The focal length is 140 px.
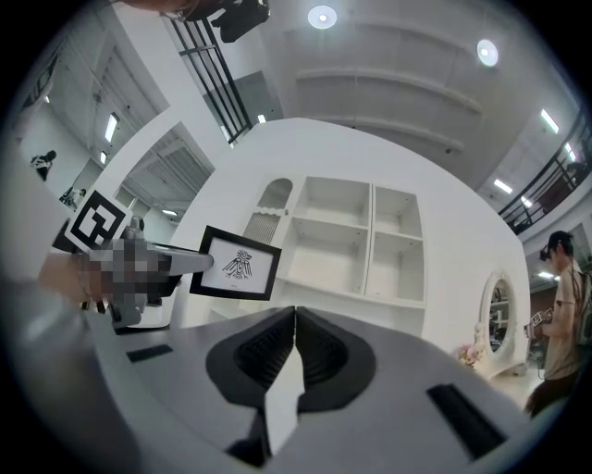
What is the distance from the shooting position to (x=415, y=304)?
0.444 metres

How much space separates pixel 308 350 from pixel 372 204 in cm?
76.3

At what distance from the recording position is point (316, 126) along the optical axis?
5.962ft

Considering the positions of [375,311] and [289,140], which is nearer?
[375,311]

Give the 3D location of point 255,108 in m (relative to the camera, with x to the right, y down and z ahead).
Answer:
(-1.078, -3.356, 2.832)

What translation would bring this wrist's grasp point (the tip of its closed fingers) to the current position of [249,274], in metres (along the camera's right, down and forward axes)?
(-0.081, 0.017, 0.139)

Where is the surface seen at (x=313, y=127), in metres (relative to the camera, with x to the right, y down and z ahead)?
(0.249, -1.671, 1.813)

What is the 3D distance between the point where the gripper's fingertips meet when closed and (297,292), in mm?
734

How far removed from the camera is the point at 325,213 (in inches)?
38.69

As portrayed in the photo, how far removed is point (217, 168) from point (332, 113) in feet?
9.489

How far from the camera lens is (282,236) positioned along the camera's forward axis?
2.203 feet

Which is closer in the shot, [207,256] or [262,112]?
[207,256]

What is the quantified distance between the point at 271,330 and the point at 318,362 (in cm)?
3.9

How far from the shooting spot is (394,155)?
121.1 cm

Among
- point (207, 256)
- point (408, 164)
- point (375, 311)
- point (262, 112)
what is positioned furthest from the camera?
point (262, 112)

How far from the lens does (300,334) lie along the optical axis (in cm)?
9.6

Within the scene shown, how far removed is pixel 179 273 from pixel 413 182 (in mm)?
1568

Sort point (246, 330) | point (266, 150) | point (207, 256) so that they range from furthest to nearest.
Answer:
point (266, 150) > point (207, 256) > point (246, 330)

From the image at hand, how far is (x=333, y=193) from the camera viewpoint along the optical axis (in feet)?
2.994

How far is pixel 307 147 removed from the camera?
1489 mm

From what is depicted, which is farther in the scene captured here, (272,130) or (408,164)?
(272,130)

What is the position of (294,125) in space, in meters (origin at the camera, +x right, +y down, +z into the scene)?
(-0.037, -1.848, 1.966)

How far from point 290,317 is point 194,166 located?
2.738 metres

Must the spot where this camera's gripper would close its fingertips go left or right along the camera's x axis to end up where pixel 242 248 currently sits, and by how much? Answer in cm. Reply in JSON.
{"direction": "left", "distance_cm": 8.9}

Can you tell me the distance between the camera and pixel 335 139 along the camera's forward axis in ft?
4.982

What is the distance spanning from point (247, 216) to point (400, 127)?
3.904 metres

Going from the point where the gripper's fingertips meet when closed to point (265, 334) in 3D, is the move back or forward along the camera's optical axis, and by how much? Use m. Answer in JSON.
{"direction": "back", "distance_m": 0.036}
